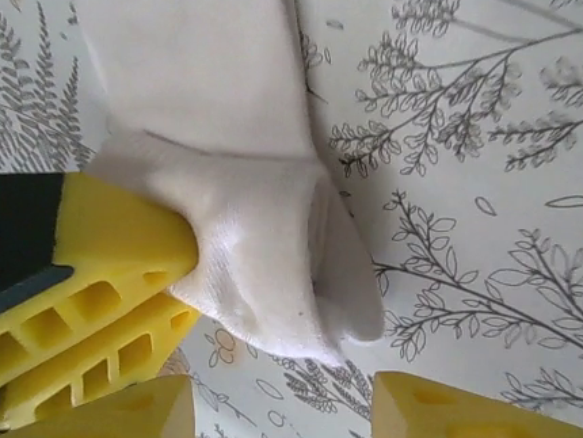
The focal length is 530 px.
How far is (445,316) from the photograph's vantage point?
0.458 feet

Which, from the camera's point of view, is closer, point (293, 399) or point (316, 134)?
point (316, 134)

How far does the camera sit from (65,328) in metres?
0.127

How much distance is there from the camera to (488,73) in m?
0.117

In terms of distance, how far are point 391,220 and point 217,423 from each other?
4.58 inches

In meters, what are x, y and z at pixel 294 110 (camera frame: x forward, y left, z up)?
(0.142, -0.001, 0.029)

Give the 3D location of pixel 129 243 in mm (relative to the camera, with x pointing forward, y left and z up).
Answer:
(127, 39, -6)

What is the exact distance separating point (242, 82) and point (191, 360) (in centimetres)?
11.2

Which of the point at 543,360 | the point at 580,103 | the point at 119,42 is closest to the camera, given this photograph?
the point at 580,103

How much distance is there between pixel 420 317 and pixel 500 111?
0.058 metres

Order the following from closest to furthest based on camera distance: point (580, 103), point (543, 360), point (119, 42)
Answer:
point (580, 103) < point (543, 360) < point (119, 42)

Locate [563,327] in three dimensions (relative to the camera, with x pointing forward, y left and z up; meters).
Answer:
(0.124, -0.062, -0.025)

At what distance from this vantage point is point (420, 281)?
0.141 meters

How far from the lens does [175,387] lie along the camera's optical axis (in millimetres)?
84

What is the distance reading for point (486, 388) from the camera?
0.456ft

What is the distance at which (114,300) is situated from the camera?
0.132 metres

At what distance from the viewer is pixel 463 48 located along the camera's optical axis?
118 mm

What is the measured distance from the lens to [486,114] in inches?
4.71

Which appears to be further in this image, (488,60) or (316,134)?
(316,134)

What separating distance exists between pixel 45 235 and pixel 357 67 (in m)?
0.086

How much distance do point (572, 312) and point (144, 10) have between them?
0.459ft

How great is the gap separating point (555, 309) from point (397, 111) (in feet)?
0.193

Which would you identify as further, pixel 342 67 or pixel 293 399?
pixel 293 399
